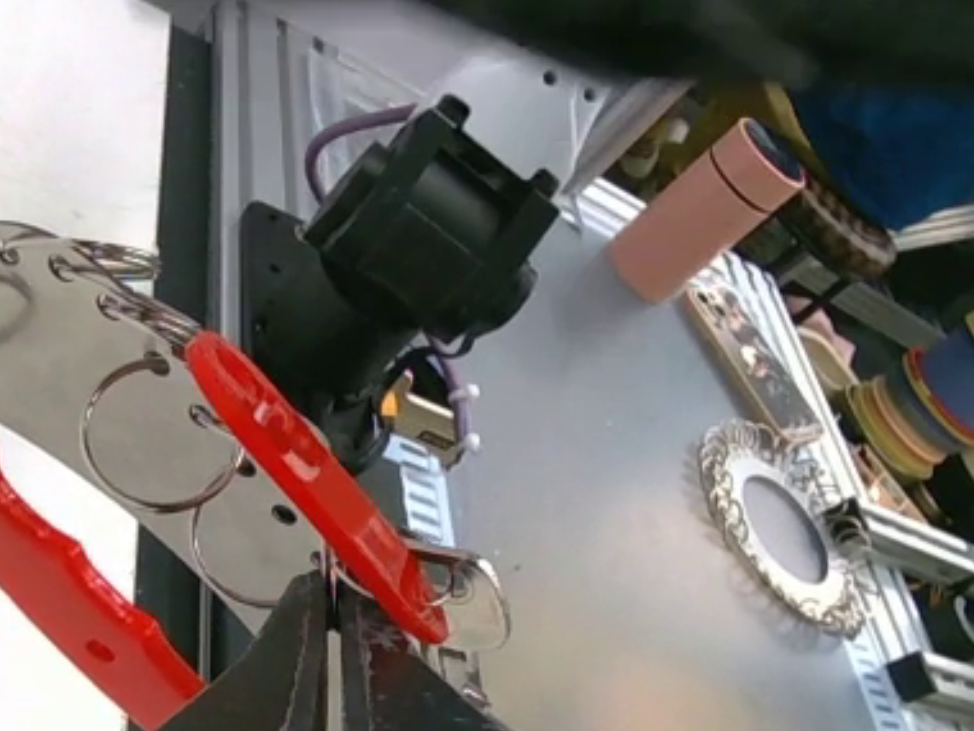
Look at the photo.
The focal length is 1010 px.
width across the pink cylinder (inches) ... 2.4
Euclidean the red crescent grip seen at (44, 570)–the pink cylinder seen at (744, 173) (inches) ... 26.0
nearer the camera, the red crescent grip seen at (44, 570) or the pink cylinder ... red crescent grip
